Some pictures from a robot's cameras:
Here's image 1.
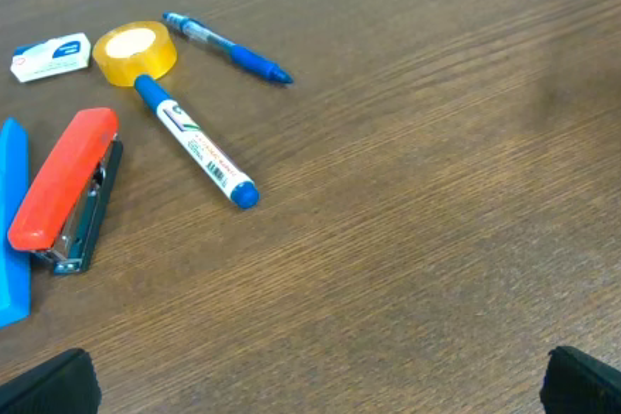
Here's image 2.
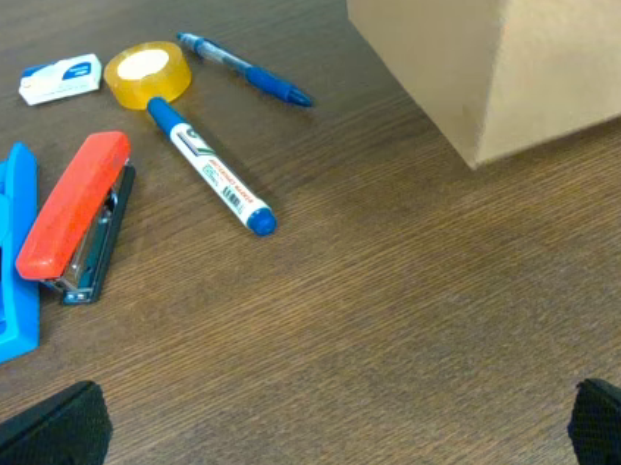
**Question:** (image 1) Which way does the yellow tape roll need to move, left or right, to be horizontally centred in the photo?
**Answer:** Right

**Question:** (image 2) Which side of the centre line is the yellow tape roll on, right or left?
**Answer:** Left

